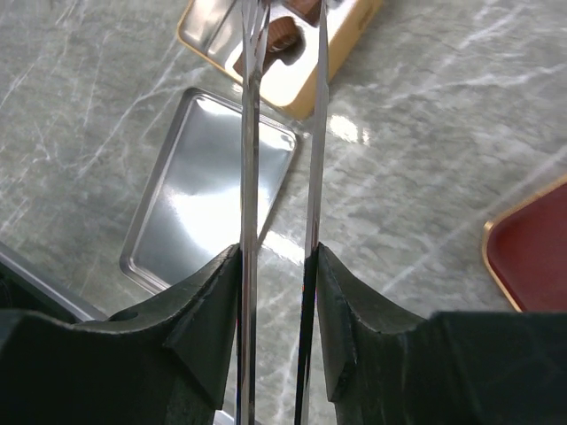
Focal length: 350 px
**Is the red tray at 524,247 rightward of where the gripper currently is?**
yes

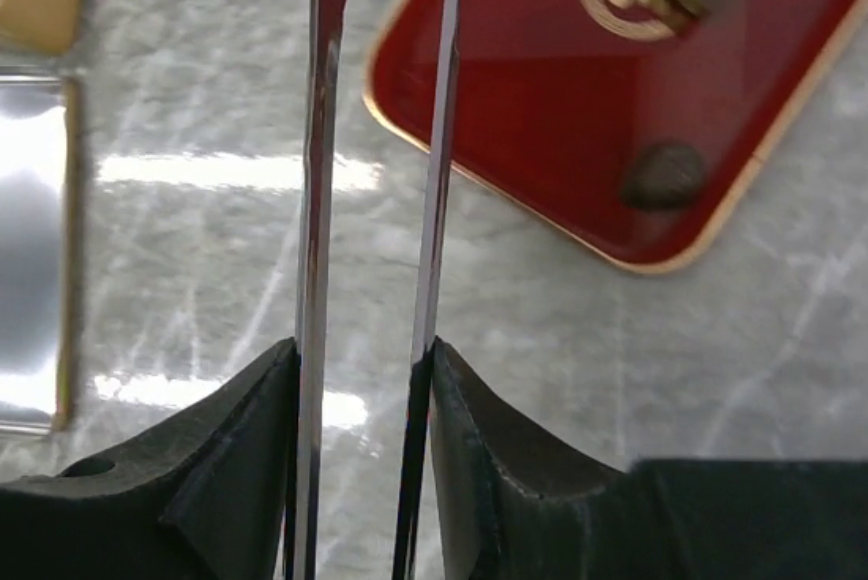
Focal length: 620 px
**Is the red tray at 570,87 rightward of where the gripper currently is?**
yes

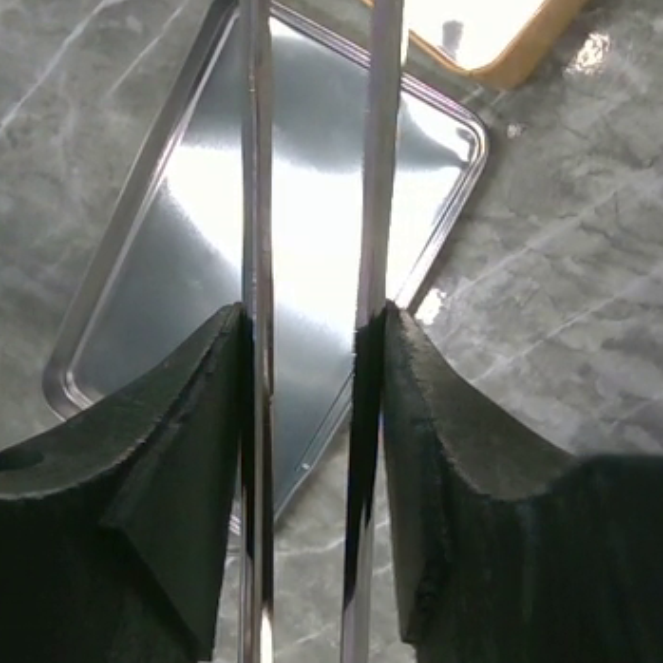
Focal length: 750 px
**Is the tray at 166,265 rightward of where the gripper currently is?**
no

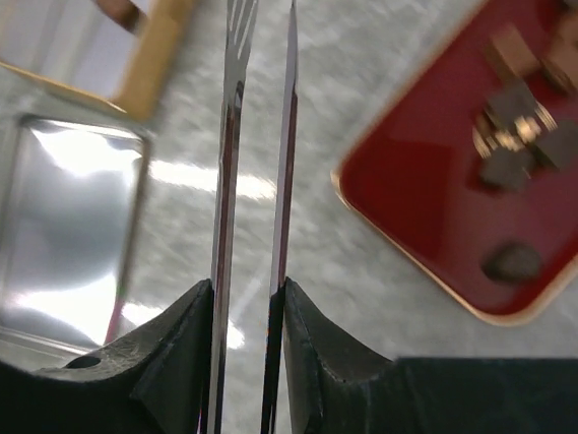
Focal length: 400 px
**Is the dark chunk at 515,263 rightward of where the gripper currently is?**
yes

